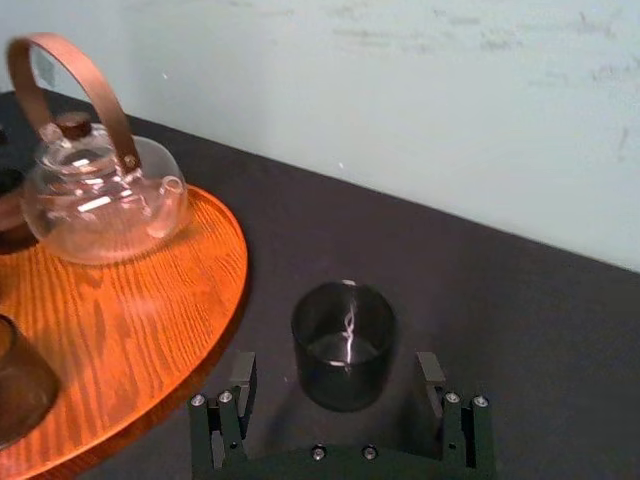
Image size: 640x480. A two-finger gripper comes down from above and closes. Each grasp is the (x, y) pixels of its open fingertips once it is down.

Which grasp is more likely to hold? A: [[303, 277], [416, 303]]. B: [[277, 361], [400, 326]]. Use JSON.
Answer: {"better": "B", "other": "misses"}

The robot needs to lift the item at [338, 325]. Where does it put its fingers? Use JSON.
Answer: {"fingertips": [[278, 345], [408, 349]]}

